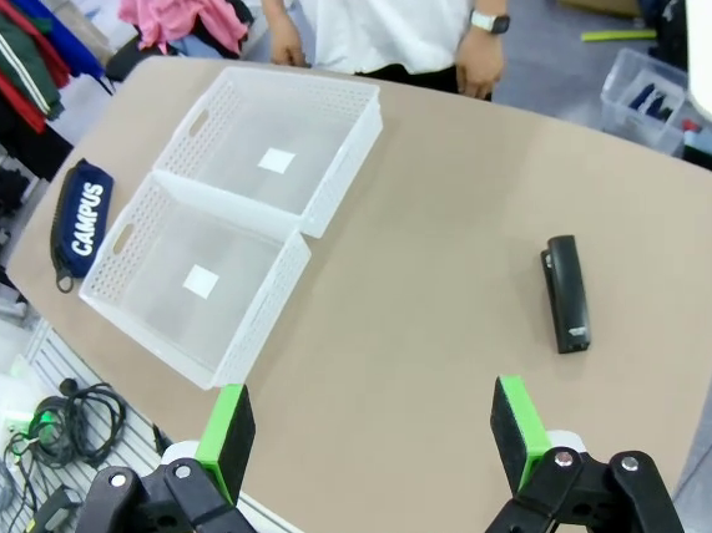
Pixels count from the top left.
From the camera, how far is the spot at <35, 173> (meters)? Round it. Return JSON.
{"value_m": 1.67}
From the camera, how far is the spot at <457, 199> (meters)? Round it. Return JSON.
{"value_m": 0.54}
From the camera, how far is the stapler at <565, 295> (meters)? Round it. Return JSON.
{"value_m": 0.42}
